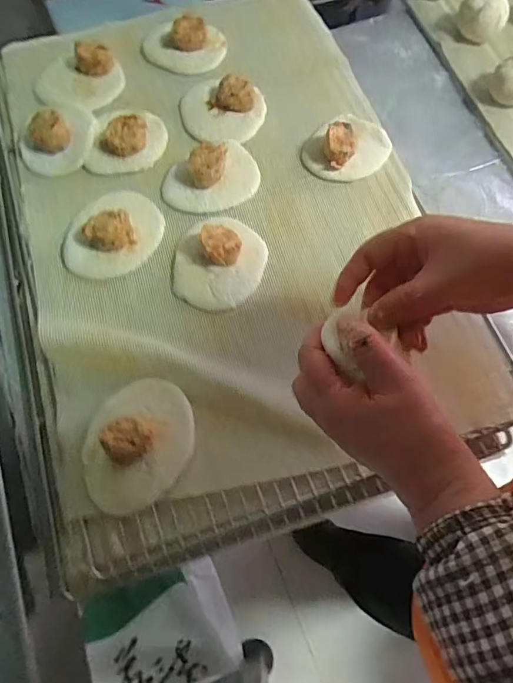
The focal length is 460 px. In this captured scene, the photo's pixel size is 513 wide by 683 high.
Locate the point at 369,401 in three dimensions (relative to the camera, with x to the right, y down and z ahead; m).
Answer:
(0.064, 0.034, 0.264)

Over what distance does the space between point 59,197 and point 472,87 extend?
50.5cm

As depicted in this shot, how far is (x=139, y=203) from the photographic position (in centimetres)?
47.8

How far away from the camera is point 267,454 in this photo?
0.383 m

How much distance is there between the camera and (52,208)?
481mm

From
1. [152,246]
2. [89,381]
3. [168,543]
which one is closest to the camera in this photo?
[168,543]

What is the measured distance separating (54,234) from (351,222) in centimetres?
30.6

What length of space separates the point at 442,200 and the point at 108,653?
109.8cm

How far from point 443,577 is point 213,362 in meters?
0.244

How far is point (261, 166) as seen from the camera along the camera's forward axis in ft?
1.603

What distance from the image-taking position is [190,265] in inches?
17.57

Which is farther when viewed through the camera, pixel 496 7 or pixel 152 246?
pixel 496 7

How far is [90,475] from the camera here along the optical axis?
1.232 ft

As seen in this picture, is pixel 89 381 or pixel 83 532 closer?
pixel 83 532

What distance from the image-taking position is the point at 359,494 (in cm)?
38.1

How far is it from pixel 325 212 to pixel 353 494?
278 millimetres

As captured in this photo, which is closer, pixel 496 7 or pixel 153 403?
pixel 153 403

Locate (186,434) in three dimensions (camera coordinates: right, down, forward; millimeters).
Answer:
(-58, 77, 384)

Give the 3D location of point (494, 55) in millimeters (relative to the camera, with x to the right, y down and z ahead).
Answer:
(306, -369, 597)

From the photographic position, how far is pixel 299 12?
576 mm

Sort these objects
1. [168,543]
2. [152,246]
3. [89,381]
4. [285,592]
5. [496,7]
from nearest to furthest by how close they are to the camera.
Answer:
[168,543] → [89,381] → [152,246] → [496,7] → [285,592]

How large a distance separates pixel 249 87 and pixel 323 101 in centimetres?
11.8

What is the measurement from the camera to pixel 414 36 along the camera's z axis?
0.606 m
